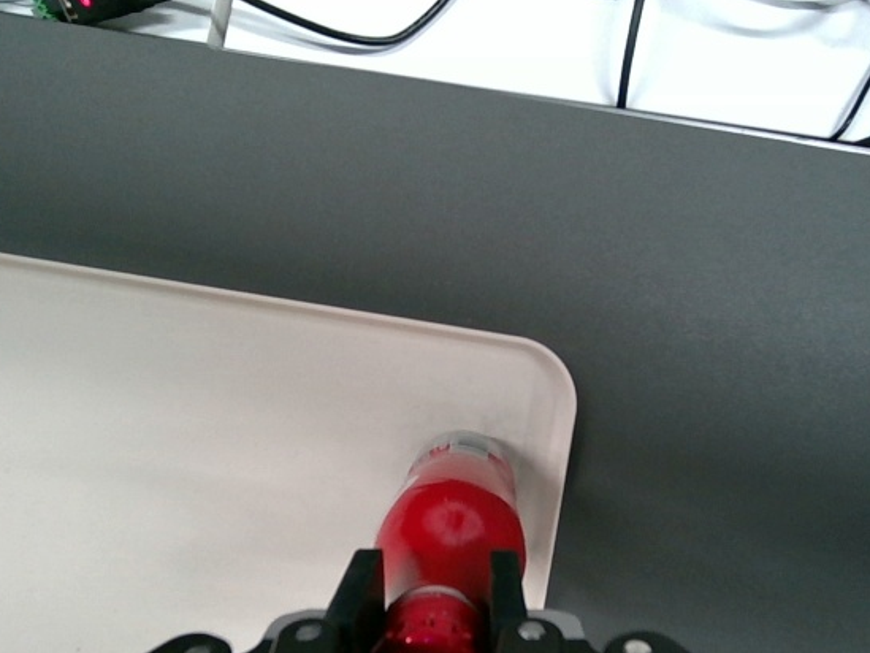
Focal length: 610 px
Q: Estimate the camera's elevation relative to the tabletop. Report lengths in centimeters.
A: Around 32.7cm
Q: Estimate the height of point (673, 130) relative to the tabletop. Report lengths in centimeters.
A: Around 0.0cm
